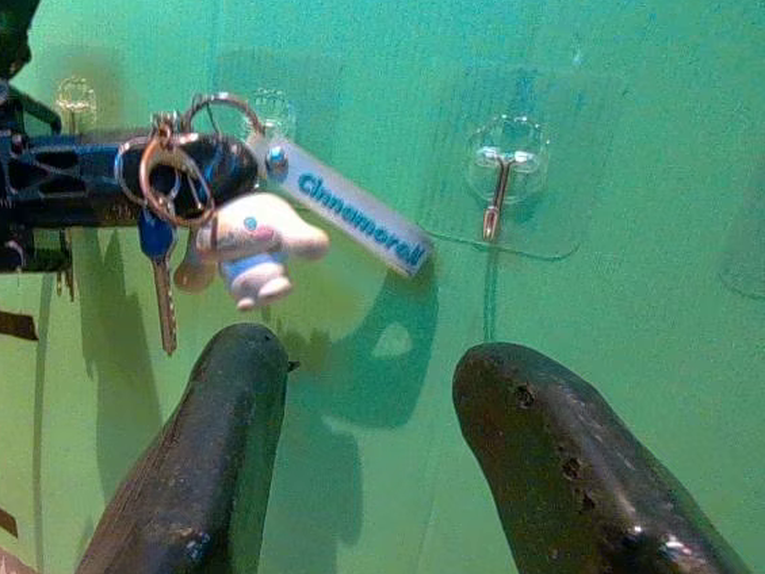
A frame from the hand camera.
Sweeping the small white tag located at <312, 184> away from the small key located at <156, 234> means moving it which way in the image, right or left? Right
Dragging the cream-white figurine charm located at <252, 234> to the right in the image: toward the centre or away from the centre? Toward the centre
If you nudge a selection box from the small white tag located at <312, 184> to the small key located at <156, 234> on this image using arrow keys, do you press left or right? Left
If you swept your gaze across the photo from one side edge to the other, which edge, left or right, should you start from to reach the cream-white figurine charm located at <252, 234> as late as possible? Right
